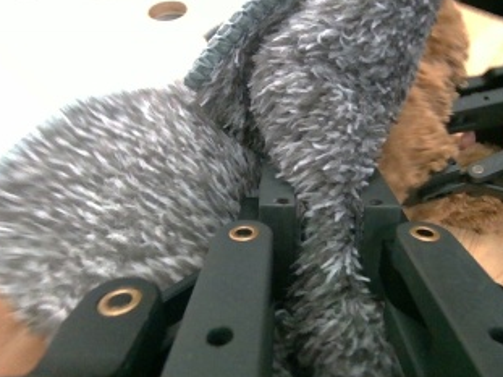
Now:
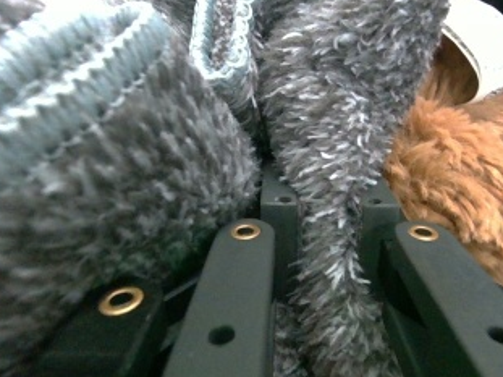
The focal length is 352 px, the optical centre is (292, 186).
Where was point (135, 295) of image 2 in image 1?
on the gripper
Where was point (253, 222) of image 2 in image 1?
on the gripper
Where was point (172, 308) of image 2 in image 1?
on the gripper
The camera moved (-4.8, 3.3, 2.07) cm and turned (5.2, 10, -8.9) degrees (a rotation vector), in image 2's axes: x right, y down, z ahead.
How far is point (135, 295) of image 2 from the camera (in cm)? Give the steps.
Same point in image 1: it moves with the camera, so can't triangulate
Depth by eye ≈ 6.2 cm
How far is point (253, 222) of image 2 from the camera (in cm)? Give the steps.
Same point in image 1: it moves with the camera, so can't triangulate
Depth by eye ≈ 8.0 cm
